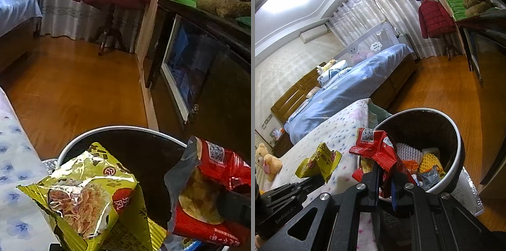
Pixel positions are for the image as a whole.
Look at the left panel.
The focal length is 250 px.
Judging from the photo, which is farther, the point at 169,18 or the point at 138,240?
the point at 169,18

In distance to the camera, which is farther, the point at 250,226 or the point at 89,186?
the point at 250,226

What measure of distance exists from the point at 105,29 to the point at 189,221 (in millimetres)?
2197

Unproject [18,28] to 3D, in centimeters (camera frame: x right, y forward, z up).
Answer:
(-59.2, 134.6, 62.0)

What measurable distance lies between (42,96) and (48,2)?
1379 mm

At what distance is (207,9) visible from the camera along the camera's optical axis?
93.9 centimetres

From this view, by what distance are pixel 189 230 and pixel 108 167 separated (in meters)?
0.071

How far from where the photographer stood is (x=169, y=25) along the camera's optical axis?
1.140 m

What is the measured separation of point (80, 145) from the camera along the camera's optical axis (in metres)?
0.272

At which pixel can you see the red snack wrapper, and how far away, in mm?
[210, 197], 156 mm

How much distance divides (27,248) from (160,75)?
1.144m

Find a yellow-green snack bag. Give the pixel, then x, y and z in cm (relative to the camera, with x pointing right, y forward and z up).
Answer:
(88,203), at (-1.4, 9.2, -3.0)

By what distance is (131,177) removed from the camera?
0.361ft

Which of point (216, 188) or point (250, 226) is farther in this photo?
point (216, 188)

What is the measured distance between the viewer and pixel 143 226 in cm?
10.9

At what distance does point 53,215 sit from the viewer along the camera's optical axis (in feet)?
0.278

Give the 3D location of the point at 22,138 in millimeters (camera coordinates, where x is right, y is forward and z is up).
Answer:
(-98, 226, -10)

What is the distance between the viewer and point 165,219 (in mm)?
349

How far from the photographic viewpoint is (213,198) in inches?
6.16
